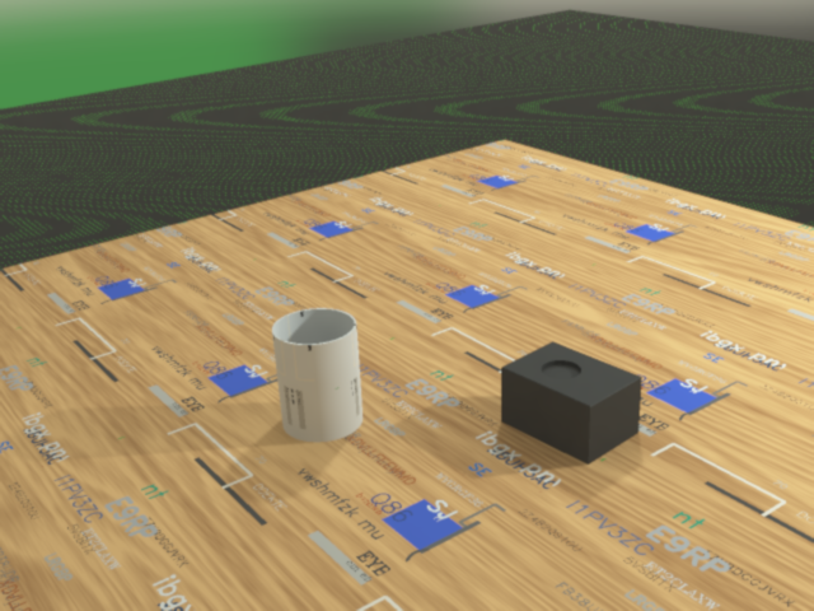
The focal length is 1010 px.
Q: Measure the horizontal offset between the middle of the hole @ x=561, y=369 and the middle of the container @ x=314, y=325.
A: around 13.7cm
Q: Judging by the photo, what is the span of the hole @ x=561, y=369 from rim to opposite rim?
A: around 2.2cm
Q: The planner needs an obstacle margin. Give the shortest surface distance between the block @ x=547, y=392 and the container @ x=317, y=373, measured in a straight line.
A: around 8.0cm
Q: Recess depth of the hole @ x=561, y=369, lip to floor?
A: around 0.3cm
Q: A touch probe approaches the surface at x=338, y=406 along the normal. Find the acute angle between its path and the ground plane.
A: around 0°
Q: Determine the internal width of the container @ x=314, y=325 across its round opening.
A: around 4.5cm
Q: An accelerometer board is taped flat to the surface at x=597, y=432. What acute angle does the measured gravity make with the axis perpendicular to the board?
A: around 90°
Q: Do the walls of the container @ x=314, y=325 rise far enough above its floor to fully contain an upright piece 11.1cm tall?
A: no
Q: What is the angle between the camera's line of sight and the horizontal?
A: around 25°
